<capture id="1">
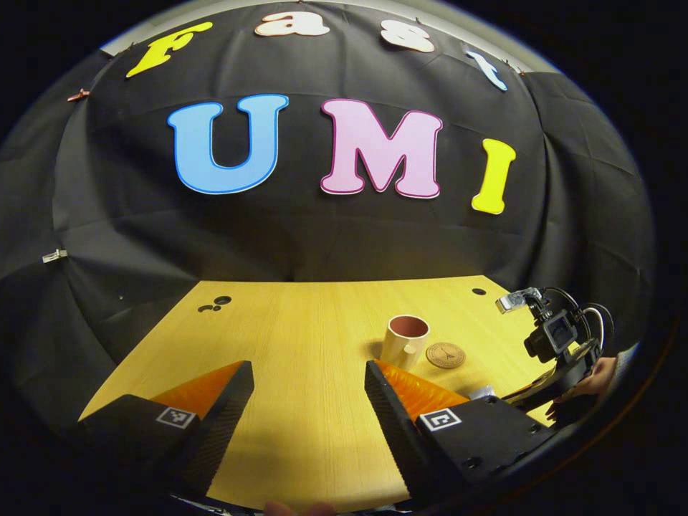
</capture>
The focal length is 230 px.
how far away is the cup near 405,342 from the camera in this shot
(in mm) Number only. 353
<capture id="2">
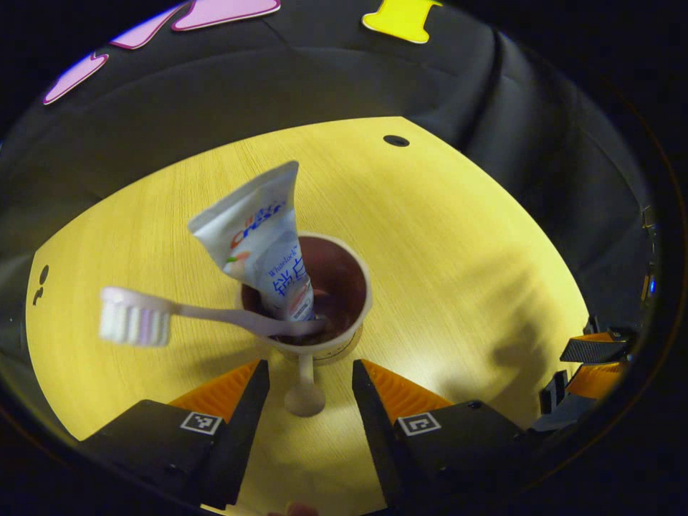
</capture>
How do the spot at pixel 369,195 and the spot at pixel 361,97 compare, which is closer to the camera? spot at pixel 369,195
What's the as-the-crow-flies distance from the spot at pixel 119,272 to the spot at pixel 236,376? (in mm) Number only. 272
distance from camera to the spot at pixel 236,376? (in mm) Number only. 104
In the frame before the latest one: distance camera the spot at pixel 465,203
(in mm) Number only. 669
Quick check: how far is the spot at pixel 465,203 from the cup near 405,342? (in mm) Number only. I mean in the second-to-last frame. 563
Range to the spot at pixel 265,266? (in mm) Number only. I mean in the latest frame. 100
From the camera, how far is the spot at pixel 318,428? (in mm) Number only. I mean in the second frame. 157
